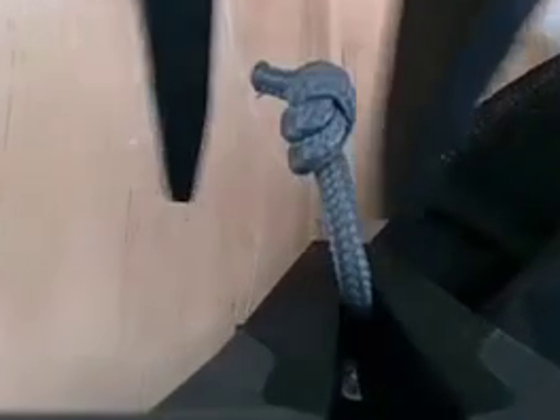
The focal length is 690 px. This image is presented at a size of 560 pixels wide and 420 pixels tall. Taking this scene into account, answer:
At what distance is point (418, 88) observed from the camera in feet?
0.310

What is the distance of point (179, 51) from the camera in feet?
0.310

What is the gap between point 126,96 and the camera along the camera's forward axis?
0.172 metres

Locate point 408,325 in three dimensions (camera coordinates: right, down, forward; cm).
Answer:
(1.4, 1.3, 7.7)

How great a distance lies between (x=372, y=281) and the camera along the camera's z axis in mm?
90

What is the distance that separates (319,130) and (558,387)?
4.3 centimetres

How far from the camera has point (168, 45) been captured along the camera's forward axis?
94 mm

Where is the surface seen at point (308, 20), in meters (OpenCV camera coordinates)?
(0.009, -0.058, 0.207)

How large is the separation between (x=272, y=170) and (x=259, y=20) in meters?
0.047

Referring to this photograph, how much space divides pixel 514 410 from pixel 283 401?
0.065ft

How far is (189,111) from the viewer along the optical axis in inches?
3.89

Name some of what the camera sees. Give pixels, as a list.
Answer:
- grey cord (338, 219)

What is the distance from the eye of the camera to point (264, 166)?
0.609ft

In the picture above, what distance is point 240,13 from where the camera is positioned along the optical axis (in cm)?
19.6
